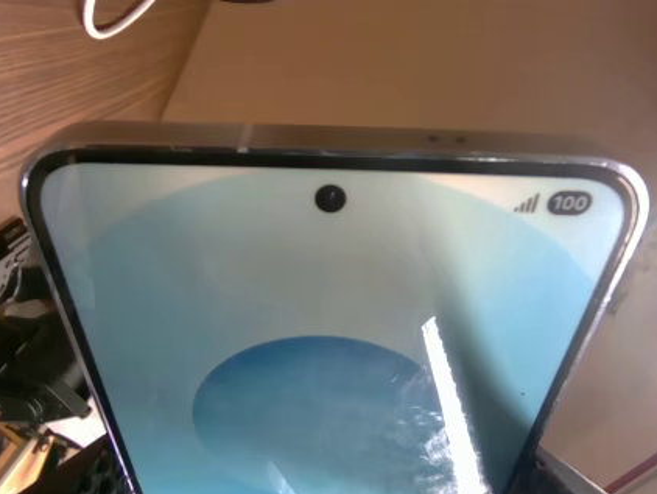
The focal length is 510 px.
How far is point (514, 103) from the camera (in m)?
0.766
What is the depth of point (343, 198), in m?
0.061
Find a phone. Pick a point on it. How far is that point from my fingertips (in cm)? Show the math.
Where the fingertips would meet: at (314, 460), depth ≈ 9.5 cm
Phone: at (330, 285), depth ≈ 6.8 cm
Ahead = object depth − fingertip depth = 6.8 − 9.5 = -2.7 cm
Right of the fingertips ≈ 0.2 cm
Down from the fingertips ≈ -3.3 cm
Distance = √(ahead² + right² + down²) = √((-2.7)² + 0.2² + (-3.3)²) = 4.3 cm
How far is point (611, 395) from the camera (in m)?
2.196
